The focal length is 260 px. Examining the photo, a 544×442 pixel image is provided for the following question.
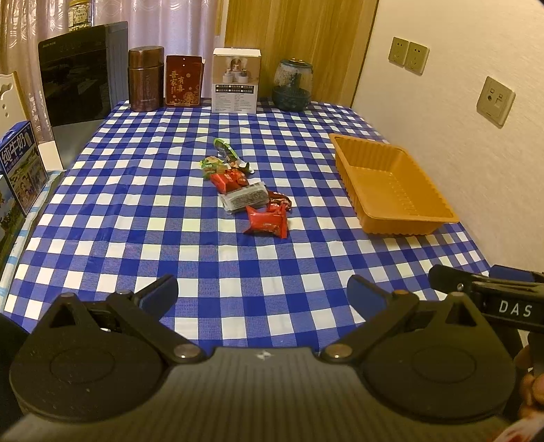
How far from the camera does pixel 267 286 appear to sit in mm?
330

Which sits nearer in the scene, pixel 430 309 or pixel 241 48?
pixel 430 309

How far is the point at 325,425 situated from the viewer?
38 mm

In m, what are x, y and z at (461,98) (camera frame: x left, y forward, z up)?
(-0.457, 0.441, 0.284)

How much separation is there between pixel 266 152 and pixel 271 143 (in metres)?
0.05

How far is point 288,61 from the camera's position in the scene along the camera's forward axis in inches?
26.77

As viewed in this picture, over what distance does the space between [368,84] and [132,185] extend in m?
0.83

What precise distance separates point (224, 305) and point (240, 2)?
0.81 meters

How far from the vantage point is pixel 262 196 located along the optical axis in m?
0.43

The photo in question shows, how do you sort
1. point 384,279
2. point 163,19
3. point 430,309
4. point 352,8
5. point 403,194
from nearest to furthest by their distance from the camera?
1. point 430,309
2. point 384,279
3. point 403,194
4. point 352,8
5. point 163,19

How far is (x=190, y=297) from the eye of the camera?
29.9 cm

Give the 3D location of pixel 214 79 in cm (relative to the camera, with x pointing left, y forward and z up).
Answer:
(15.9, 63.6, 39.5)

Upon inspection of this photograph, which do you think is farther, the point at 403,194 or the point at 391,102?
the point at 391,102

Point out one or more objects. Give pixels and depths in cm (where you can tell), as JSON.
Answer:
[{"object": "brown canister", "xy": [146, 79], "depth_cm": 59.8}, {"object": "black appliance", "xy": [83, 74], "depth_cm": 64.3}, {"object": "red box", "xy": [183, 81], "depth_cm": 64.5}, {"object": "white box", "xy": [236, 81], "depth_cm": 64.8}, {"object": "glass jar", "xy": [292, 84]}, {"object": "red packet", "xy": [266, 221], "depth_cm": 38.1}]

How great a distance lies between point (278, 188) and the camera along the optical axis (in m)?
0.48

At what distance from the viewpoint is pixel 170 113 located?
664 mm

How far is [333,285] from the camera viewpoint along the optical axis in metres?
0.34

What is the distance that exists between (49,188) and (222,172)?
806mm
